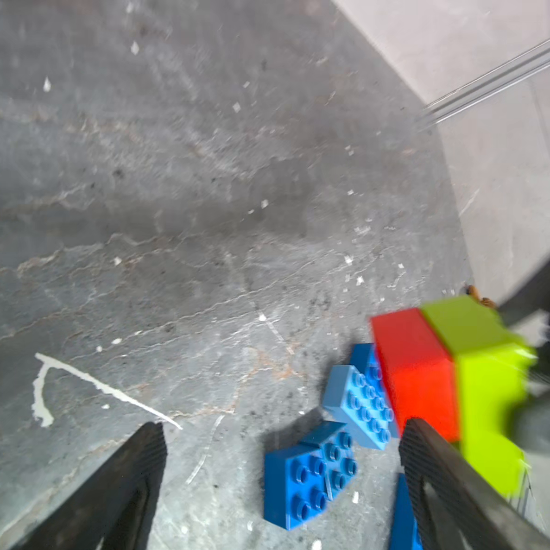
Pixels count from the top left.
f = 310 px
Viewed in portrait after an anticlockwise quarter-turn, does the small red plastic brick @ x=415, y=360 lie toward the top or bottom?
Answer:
top
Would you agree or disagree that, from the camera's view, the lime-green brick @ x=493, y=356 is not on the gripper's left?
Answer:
agree
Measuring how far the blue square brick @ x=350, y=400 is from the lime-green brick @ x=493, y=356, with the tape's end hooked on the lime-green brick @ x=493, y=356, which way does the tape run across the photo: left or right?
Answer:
left
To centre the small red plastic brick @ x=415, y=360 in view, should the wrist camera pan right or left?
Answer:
right
